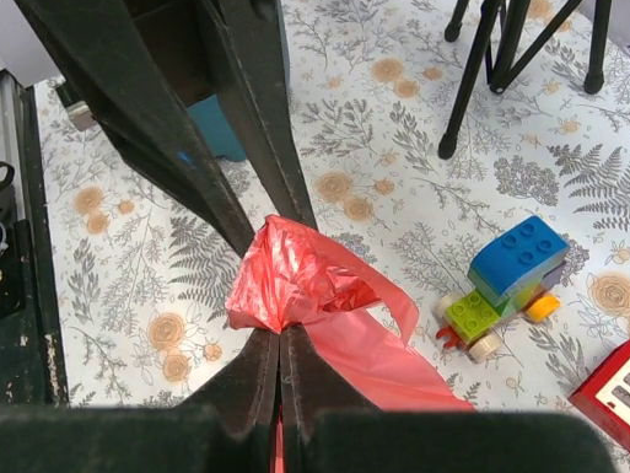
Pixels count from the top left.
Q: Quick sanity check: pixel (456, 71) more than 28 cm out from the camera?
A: Yes.
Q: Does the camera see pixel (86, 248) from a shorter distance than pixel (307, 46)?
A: Yes.
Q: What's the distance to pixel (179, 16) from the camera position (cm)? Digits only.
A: 13.9
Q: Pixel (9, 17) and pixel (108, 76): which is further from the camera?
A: pixel (9, 17)
